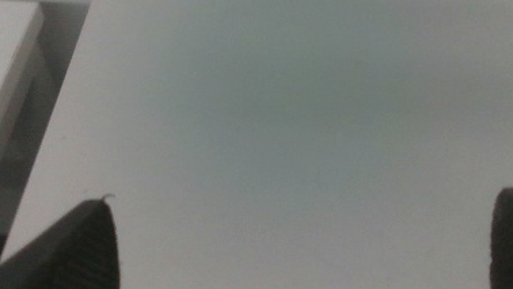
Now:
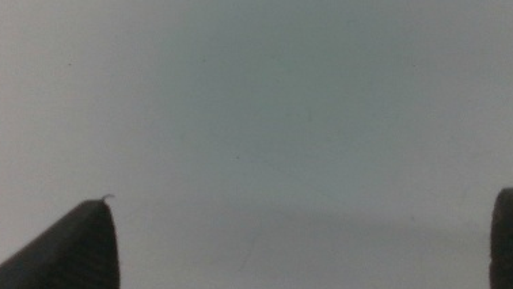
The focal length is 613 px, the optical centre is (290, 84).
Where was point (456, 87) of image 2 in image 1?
[446, 134]
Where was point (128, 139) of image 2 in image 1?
[194, 218]
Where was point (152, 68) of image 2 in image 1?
[205, 142]
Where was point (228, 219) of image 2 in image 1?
[268, 286]
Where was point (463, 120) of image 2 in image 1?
[447, 171]
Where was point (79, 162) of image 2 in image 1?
[163, 244]
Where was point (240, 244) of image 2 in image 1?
out of view
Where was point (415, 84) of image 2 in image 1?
[412, 134]
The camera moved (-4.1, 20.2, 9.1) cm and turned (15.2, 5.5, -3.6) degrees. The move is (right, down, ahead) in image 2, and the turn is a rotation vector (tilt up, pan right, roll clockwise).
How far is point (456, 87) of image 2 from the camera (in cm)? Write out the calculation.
In image 1: (446, 134)
Lens distortion: small
Without the rotation = (446, 134) rotated by (-15.2, -5.5, 3.6) degrees = (383, 311)
Disparity in y = 311 - 87 = 224 px
Pixels from centre = 311 - 84 = 227 px
Depth = (focal length × move down - pixels from centre × move ahead) / disparity = (613 × 20.2 - 227 × 9.1) / 224 = (12382.6 - 2065.7) / 224 = 10316.9 / 224 = 46.1 cm
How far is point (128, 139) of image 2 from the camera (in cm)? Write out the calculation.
In image 1: (194, 218)
Lens distortion: small
Without the rotation = (194, 218) rotated by (-15.2, -5.5, 3.6) degrees = (104, 399)
Disparity in y = 399 - 139 = 260 px
Pixels from centre = 399 - 84 = 315 px
Depth = (focal length × move down - pixels from centre × move ahead) / disparity = (613 × 20.2 - 315 × 9.1) / 260 = (12382.6 - 2866.5) / 260 = 9516.1 / 260 = 36.6 cm
